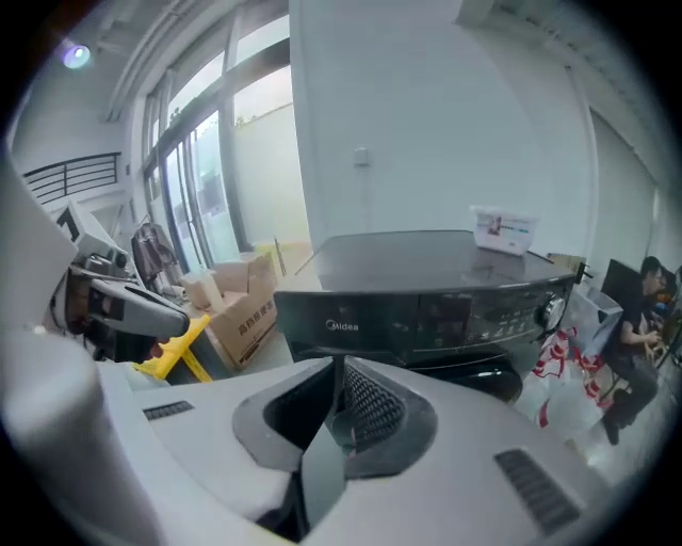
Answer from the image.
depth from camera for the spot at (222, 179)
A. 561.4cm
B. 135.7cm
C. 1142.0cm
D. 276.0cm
B
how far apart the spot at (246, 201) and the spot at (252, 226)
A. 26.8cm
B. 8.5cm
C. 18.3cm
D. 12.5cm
A
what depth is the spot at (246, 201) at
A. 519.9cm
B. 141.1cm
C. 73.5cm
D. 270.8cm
B
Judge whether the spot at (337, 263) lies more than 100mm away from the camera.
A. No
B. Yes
B
